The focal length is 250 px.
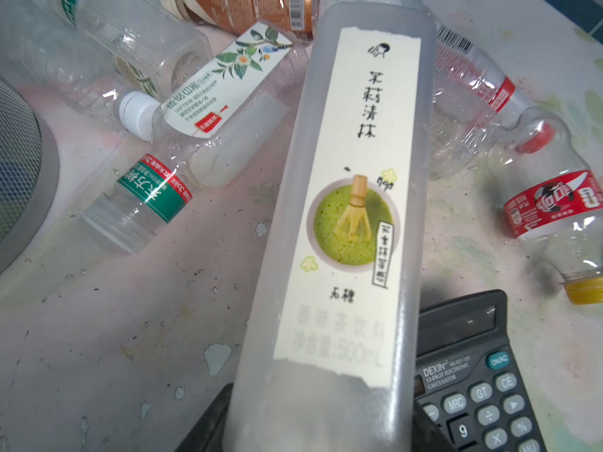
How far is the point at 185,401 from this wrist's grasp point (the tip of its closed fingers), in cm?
13.1

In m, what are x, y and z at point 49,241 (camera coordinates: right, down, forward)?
(-0.199, 0.012, 0.209)

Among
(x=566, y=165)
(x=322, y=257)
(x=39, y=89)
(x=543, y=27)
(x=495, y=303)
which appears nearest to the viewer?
(x=322, y=257)

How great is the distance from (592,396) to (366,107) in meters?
0.295

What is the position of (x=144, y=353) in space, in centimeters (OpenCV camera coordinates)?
(-11.3, 8.7, 18.3)

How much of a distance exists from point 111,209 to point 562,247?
0.347m

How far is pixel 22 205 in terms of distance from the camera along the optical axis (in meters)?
0.198

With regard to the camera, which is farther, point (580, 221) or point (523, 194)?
point (523, 194)

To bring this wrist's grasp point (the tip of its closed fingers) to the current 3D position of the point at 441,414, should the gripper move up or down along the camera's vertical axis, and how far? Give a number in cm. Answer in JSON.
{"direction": "down", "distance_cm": 6.1}

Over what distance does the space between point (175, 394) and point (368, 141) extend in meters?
0.196

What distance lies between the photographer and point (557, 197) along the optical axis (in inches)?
7.69

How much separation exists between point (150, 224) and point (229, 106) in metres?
0.099

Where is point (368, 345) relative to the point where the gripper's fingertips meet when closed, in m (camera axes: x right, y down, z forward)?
(0.014, -0.030, -0.029)

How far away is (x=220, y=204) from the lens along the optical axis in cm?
23.0

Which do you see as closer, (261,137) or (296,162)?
(296,162)

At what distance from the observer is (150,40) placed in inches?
8.74

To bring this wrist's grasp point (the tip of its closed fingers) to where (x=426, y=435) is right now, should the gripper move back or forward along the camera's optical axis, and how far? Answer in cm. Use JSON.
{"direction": "back", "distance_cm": 2.6}

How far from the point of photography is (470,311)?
16.9cm

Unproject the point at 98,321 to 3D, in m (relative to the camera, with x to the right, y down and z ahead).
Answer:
(-0.150, 0.066, 0.189)

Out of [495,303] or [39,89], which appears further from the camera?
[39,89]

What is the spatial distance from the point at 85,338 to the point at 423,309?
0.791ft

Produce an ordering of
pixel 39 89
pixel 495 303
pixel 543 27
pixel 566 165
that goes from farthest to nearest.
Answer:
pixel 543 27 > pixel 39 89 > pixel 566 165 > pixel 495 303

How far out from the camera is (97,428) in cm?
16.5

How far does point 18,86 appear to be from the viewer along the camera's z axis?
10.27 inches

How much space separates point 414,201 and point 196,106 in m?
0.172

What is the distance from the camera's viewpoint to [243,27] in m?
0.288

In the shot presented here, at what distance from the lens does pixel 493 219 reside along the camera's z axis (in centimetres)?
24.5
